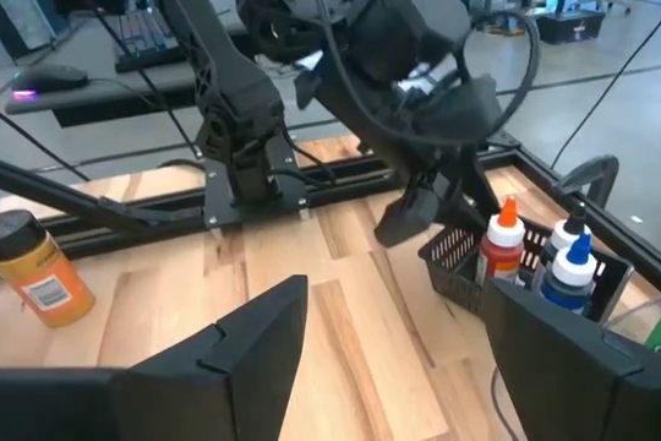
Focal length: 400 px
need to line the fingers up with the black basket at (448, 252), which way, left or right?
Right.
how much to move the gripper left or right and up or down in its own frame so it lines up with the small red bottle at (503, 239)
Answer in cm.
Right 9.9 centimeters and down 6.8 centimeters.
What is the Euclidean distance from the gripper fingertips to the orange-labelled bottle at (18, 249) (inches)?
Around 14.9 inches.
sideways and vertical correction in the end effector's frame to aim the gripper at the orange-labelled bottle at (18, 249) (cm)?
Left 30.4 centimeters and down 8.3 centimeters.
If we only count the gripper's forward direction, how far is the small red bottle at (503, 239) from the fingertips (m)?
Around 0.196 meters.
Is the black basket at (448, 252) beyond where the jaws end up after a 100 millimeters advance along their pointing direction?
Yes.
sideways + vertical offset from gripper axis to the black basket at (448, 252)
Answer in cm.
Right 7.2 centimeters and down 11.4 centimeters.
